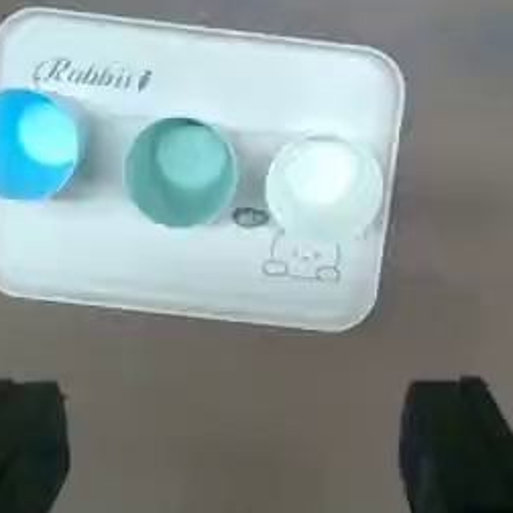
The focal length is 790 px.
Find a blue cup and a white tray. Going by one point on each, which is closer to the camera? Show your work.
Blue cup: pixel (23, 145), depth ≈ 55.3 cm
White tray: pixel (106, 271), depth ≈ 61.1 cm
Comparison: 55.3 < 61.1
Closer: blue cup
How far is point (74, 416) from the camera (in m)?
0.626
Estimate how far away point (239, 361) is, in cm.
62.5
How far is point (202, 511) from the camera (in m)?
0.641
